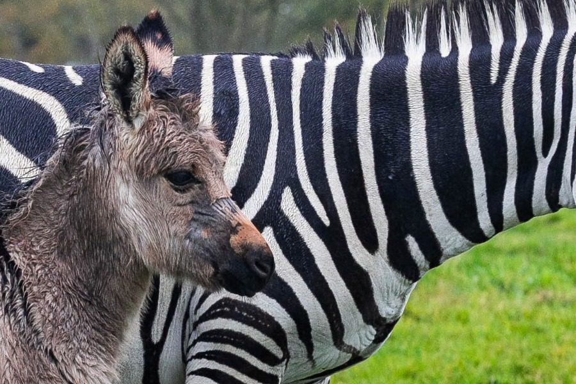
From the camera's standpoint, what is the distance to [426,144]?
789 centimetres

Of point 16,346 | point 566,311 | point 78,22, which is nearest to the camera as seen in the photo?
point 16,346

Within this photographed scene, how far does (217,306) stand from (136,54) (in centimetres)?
167

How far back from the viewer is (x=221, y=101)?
8016 mm

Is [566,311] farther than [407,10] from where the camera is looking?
Yes

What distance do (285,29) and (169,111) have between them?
1358cm

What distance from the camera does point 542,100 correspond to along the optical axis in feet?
25.8

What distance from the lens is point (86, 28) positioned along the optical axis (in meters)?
21.4

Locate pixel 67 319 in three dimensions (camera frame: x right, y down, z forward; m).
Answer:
(-0.85, 0.49, 6.29)

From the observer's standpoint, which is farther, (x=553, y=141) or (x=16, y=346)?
(x=553, y=141)

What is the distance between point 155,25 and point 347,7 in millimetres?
13242

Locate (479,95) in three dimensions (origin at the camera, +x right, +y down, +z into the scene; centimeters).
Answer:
(94, -47, 796)

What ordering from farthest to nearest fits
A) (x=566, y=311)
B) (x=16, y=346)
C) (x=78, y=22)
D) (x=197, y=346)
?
(x=78, y=22)
(x=566, y=311)
(x=197, y=346)
(x=16, y=346)

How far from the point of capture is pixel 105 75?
627 centimetres

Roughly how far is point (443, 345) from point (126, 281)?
8447mm

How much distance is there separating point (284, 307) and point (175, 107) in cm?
133

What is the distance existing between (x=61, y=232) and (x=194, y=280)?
2.09 ft

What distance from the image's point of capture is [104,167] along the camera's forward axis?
6508mm

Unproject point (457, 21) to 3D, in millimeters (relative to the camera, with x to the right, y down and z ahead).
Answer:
(855, -861, 8219)

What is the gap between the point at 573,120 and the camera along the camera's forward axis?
7.76 m

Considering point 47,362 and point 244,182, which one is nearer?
point 47,362

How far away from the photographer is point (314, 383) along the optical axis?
8.75 m

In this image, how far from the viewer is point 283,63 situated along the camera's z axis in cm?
836
